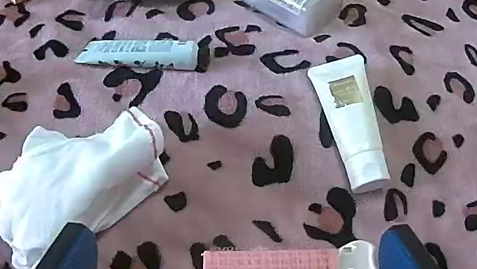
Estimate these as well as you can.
(1) To guide a person at the camera from the white tube at pixel (350, 122) to the pink hair roller, do I say go right or left? Return JSON.
Solution: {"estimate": "left"}
(2) Between the claim that the pink hair roller is further left than the white tube at pixel (350, 122) and the claim that the white tube at pixel (350, 122) is further left than the pink hair roller, which is correct, the second claim or the first claim? Return JSON.
Solution: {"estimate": "the first claim"}
(3) If you covered the left half of this photo with your hand, would most of the teal tube at pixel (142, 53) still be visible? Return JSON.
Solution: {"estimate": "no"}
(4) If you slide a sheet of paper up over the printed photo from its bottom edge, which of the pink hair roller or the teal tube at pixel (142, 53) gets hidden first? Return JSON.
Solution: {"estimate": "the pink hair roller"}
